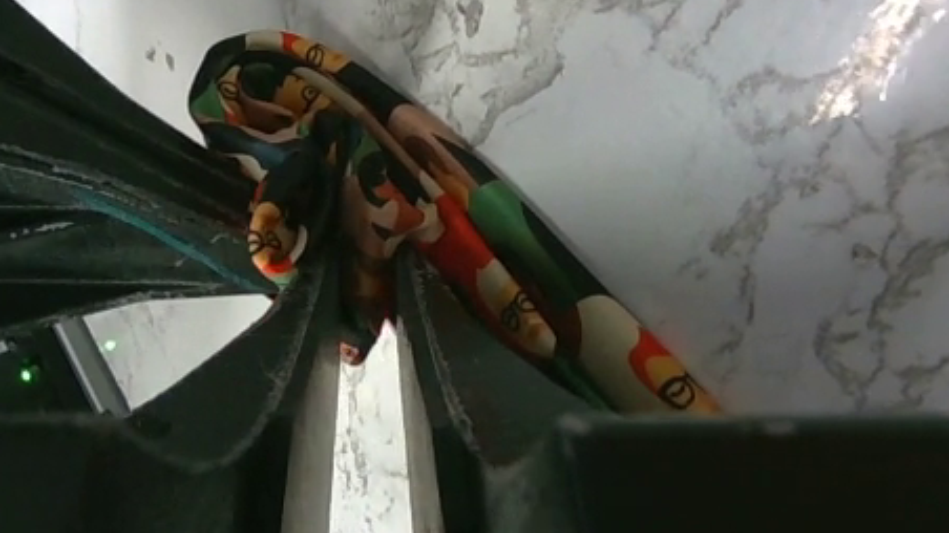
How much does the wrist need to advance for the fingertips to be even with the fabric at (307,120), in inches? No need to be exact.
roughly 1 inch

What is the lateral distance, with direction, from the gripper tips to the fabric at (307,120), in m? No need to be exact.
left: 0.01 meters

